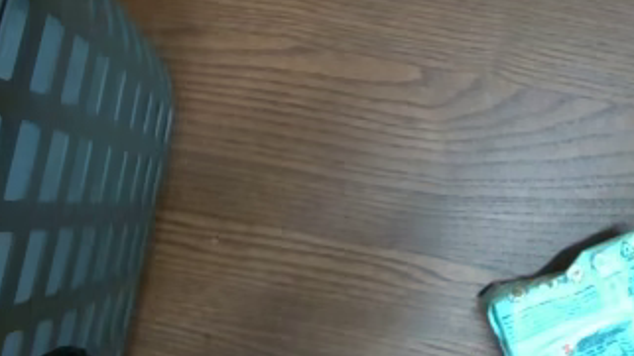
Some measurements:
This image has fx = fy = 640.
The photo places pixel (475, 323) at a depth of 40.5 cm.
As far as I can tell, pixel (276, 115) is 42.8 cm from the camera.
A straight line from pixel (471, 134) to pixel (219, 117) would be 16.6 cm long.
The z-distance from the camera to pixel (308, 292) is 41.8 cm.
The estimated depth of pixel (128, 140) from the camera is 32.9 cm.
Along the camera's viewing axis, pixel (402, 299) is 41.1 cm out.
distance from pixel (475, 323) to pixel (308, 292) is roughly 11.0 cm
